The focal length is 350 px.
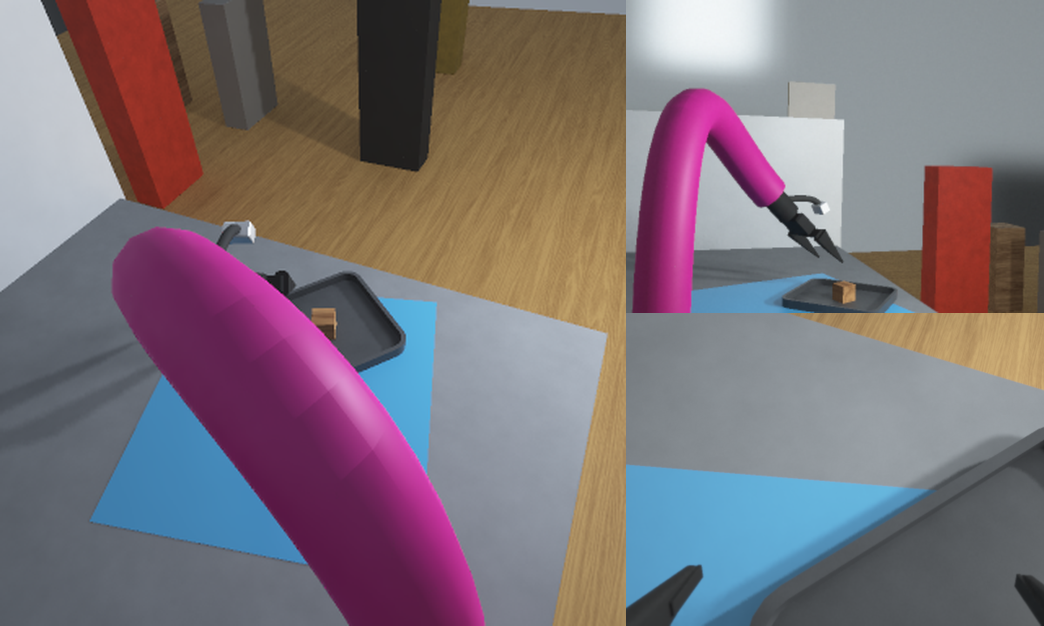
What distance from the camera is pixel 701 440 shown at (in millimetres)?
199

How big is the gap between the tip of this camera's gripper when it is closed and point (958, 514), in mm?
96

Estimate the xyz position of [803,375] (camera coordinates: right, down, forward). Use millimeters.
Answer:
(-20, -60, 222)

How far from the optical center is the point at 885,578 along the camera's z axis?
6.42 inches

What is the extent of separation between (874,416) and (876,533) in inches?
3.14

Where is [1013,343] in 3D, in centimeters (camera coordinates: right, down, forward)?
(75.5, -53.7, 146.9)

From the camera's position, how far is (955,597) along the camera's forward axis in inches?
6.29

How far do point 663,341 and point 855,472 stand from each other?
155 millimetres

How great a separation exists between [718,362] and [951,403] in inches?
5.89

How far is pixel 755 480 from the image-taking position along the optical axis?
188mm

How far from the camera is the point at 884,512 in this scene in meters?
0.181

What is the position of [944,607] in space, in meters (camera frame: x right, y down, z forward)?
(0.050, 0.062, 0.158)

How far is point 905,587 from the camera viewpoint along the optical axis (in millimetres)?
161

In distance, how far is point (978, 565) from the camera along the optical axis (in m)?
0.166

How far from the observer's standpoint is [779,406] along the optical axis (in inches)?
8.30

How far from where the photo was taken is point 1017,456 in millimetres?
179

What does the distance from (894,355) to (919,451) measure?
7.3 centimetres

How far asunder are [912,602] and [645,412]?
7.06 inches

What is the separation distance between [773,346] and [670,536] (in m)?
0.135
